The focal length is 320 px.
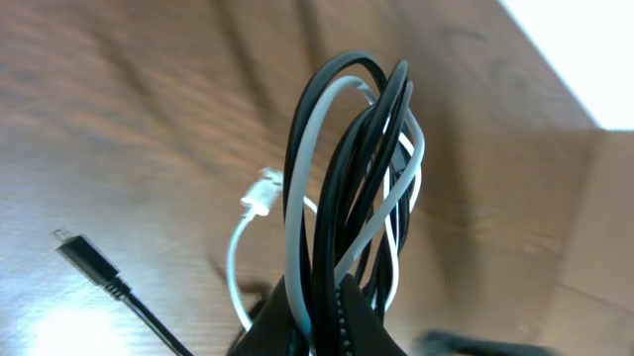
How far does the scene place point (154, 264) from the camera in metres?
0.258

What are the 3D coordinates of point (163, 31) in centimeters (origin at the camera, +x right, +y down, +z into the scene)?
(-11.4, -10.8, 23.4)

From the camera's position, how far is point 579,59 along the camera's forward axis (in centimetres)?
55.9

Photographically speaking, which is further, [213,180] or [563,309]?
[563,309]

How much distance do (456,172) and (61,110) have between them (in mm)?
459

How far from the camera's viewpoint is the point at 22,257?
0.689 feet

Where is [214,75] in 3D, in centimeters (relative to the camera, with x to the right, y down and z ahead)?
(-8.5, -8.3, 26.0)

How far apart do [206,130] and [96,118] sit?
75mm

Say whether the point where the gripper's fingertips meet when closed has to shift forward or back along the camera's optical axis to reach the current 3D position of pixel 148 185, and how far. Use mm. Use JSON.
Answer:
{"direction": "forward", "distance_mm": 151}

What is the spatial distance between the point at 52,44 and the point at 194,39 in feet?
0.292

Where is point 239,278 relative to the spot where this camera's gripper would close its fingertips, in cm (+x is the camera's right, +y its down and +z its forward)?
(-7.5, 6.1, 20.8)

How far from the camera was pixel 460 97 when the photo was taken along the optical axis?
452 millimetres

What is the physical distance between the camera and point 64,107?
0.209 metres

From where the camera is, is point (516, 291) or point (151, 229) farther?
point (516, 291)

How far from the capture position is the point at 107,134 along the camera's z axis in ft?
0.739

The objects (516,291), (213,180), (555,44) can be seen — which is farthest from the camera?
(516,291)

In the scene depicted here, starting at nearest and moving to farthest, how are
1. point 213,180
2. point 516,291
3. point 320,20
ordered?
point 213,180, point 320,20, point 516,291

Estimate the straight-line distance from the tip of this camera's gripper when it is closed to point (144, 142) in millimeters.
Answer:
203

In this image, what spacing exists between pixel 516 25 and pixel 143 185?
57.3 centimetres

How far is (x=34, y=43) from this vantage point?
0.196 m

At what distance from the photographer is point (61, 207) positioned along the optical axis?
8.56 inches

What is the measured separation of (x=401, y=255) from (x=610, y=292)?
2.163 ft

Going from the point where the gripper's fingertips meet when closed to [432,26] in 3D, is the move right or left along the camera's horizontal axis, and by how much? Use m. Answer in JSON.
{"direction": "right", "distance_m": 0.141}

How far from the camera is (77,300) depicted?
0.232 m

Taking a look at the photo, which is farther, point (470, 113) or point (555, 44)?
point (555, 44)

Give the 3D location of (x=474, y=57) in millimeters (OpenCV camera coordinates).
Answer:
(220, -172, 455)

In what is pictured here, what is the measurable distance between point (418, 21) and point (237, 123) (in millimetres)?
256
